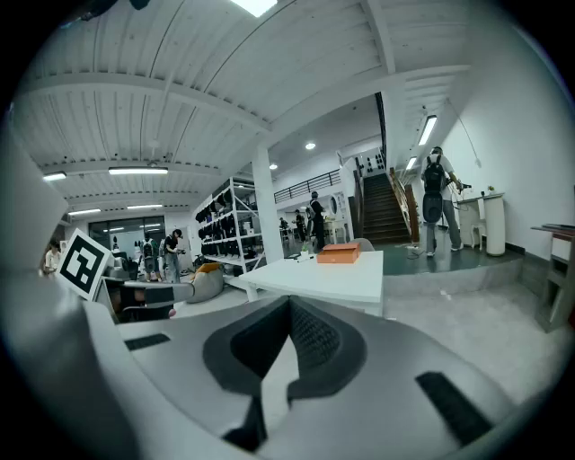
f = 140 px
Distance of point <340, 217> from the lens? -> Around 12.7 ft.
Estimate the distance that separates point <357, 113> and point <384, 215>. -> About 17.1 ft, straight-line.
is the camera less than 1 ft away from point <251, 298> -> no
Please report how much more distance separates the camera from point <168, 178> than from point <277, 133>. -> About 2.7 ft.
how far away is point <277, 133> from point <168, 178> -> roughly 10.9 ft
